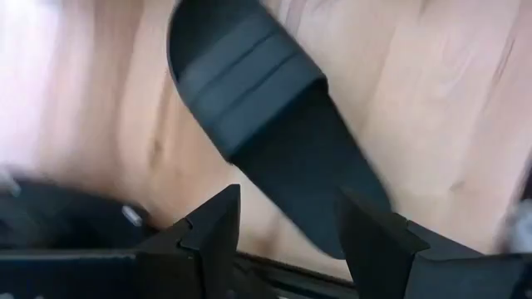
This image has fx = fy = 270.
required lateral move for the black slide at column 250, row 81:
Left.
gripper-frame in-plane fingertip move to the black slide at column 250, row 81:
Left: 2.3 centimeters and up: 3.7 centimeters.
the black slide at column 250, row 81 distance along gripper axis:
10.0 centimeters.
